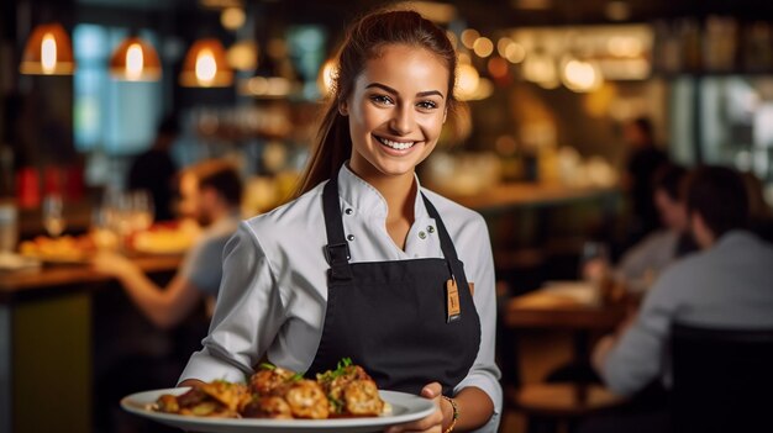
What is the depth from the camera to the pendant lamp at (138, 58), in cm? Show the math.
Edge pixels: (109, 65), (161, 65)
Real size across the view ≈ 32.6 cm
Apparent size = 161 - 109 = 52 px
Focal length ≈ 1310 px
Distance = focal length · real size / apparent size = 1310 · 32.6 / 52 = 821.3 cm
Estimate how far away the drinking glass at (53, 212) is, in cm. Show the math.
Edge pixels: (51, 193), (55, 236)
Real size across the view ≈ 24.2 cm
Apparent size = √((55 - 51)² + (236 - 193)²) = 43 px
Distance = focal length · real size / apparent size = 1310 · 24.2 / 43 = 737.3 cm
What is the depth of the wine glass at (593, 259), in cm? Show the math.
Edge pixels: (595, 241), (595, 282)
Real size across the view ≈ 18.1 cm
Apparent size = 282 - 241 = 41 px
Distance = focal length · real size / apparent size = 1310 · 18.1 / 41 = 578.3 cm
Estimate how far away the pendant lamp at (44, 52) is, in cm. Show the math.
Edge pixels: (20, 64), (74, 64)
Real size across the view ≈ 30.1 cm
Apparent size = 74 - 20 = 54 px
Distance = focal length · real size / apparent size = 1310 · 30.1 / 54 = 730.2 cm
